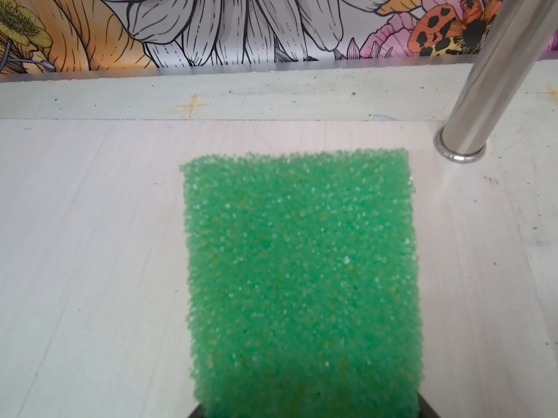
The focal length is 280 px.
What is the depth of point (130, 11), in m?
0.310
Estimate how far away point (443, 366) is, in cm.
12.2
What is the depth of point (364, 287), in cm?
7.7
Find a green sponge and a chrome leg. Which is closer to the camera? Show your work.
Green sponge: at (301, 277), depth ≈ 7.6 cm
Chrome leg: at (482, 79), depth ≈ 13.7 cm
Depths: 7.6 < 13.7
Answer: green sponge
